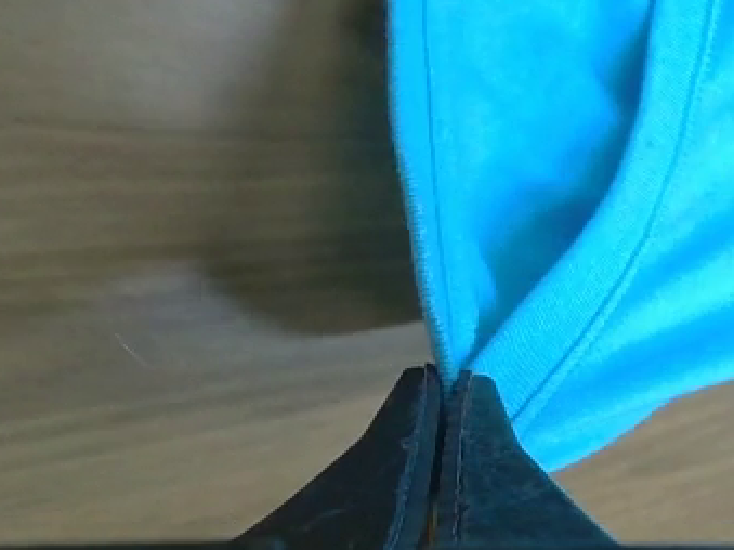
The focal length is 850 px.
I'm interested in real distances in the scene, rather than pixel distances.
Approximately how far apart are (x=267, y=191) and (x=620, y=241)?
85 millimetres

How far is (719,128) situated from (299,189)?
11.9 cm

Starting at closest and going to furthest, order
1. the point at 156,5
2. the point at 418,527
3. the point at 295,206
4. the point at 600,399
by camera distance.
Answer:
the point at 418,527
the point at 156,5
the point at 295,206
the point at 600,399

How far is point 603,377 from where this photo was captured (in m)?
0.222

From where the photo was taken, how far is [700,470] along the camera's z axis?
0.302m

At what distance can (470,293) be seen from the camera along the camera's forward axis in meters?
0.182

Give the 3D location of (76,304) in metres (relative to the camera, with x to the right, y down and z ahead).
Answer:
(-0.055, 0.006, 0.173)

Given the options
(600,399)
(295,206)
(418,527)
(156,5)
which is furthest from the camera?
(600,399)

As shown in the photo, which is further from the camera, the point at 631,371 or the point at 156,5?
the point at 631,371

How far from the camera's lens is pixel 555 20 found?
0.193 metres

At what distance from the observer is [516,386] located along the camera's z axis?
0.605 ft

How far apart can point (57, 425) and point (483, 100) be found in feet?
0.371

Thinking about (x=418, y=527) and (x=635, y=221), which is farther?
(x=635, y=221)

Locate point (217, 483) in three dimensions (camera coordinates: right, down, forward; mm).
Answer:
(-34, 49, 202)

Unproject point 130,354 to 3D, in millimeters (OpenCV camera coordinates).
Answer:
(-48, 16, 181)

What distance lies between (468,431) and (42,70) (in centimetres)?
10.0

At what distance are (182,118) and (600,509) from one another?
193 mm

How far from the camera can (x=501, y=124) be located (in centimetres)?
19.4

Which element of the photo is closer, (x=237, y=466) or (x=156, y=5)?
(x=156, y=5)

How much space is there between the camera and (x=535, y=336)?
0.620 feet

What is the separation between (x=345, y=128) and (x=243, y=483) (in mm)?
87

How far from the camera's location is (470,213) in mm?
191

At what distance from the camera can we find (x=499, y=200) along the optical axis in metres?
0.195
